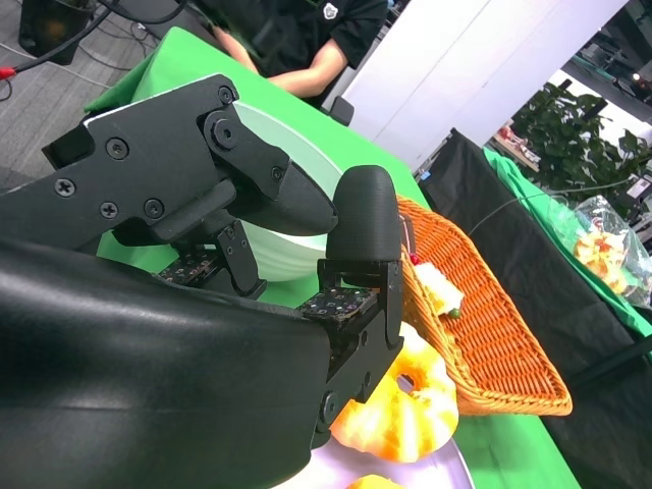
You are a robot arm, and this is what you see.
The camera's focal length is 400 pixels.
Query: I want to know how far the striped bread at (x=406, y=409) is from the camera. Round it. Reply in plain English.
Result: Roughly 0.27 metres from the viewpoint.
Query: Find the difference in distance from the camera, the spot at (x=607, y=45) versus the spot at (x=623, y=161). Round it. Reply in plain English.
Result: The spot at (x=607, y=45) is farther by 1.14 metres.
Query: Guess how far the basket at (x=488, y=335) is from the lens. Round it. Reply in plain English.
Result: Maybe 0.48 metres.
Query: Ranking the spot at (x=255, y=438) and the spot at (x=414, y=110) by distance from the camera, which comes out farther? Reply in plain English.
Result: The spot at (x=414, y=110) lies farther out.
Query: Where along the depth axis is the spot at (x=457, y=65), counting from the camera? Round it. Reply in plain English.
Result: Maybe 2.30 metres.
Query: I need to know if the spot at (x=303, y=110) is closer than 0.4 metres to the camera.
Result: no
